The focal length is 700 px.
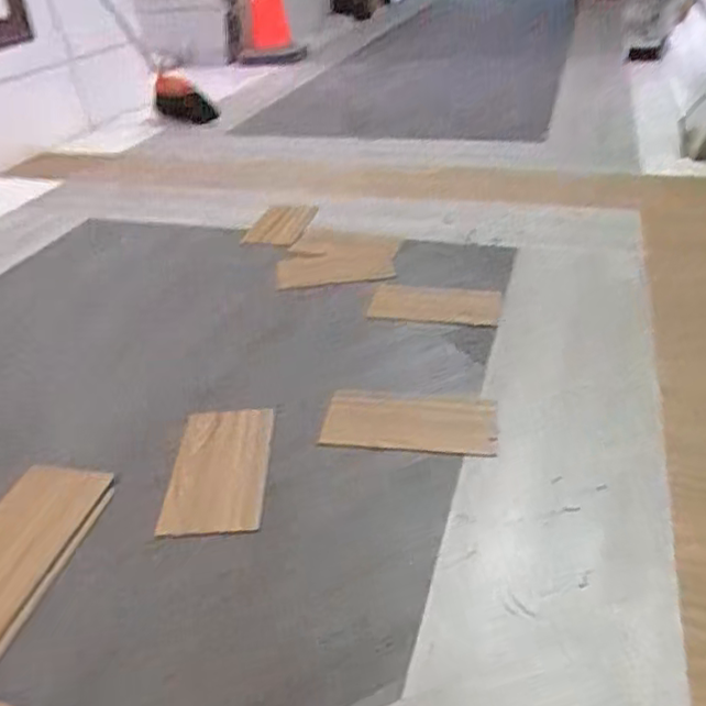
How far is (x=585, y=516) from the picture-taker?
983 mm

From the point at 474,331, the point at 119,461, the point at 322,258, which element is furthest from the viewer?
the point at 322,258

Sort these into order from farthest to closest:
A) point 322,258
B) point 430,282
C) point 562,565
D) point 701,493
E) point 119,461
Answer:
point 322,258 → point 430,282 → point 119,461 → point 701,493 → point 562,565

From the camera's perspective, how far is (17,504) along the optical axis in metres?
1.073

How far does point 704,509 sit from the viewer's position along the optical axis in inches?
39.66

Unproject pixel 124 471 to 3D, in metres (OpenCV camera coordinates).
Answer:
(-0.364, 0.189, 1.110)

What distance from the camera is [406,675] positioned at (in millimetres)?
787

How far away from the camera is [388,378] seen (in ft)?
4.652

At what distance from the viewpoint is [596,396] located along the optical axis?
3.842ft

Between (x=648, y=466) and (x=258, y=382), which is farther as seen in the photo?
(x=258, y=382)

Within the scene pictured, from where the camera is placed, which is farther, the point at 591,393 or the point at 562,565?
the point at 591,393

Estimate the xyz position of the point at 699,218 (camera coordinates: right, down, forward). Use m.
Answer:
(0.946, -0.367, 1.896)

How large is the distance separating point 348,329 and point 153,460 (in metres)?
0.512

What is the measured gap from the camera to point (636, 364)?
1.212m

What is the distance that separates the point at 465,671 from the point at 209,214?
159.1cm

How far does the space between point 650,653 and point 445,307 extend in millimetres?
848

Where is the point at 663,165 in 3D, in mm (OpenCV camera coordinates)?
(993, -599, 2221)

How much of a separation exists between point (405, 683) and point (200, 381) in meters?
0.766

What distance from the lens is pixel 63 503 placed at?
42.18 inches

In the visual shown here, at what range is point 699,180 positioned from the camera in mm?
2107

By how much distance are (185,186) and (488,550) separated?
1.466 metres

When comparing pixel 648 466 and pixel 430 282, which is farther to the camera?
pixel 430 282

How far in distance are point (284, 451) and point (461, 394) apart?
12.84 inches
